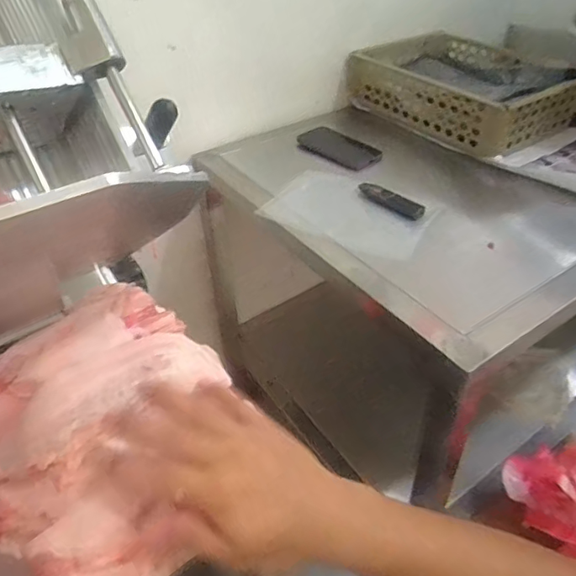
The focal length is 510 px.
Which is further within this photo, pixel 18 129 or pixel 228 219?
pixel 228 219

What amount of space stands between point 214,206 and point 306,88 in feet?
1.174

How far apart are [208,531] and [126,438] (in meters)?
0.087

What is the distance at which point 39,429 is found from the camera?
1.329ft

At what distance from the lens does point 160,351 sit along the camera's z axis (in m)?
0.455

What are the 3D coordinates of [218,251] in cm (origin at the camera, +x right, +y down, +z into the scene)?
(-15.9, -8.3, 114.6)

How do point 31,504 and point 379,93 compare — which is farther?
point 379,93

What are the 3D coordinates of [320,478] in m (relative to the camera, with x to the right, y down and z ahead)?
(0.024, 0.141, 0.388)

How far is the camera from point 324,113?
3.941 ft

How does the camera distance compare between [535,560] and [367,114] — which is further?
[367,114]

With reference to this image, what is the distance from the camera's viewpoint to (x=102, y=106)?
0.430 meters

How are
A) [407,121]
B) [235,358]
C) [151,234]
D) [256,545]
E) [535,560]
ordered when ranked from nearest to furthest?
[256,545] → [535,560] → [151,234] → [407,121] → [235,358]

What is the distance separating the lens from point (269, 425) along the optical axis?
1.322 feet

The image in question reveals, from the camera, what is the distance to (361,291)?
672mm

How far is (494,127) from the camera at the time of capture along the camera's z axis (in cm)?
87.2

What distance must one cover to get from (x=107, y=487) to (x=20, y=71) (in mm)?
322

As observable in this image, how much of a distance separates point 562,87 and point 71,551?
1006mm

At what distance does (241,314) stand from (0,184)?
808 millimetres

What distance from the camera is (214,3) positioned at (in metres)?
0.926

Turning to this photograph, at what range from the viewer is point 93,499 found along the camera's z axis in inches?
14.63

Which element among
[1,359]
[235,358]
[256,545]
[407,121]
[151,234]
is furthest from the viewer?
[235,358]

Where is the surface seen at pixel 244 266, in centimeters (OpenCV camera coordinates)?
(-10.0, -5.1, 115.3)

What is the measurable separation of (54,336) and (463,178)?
98.8cm
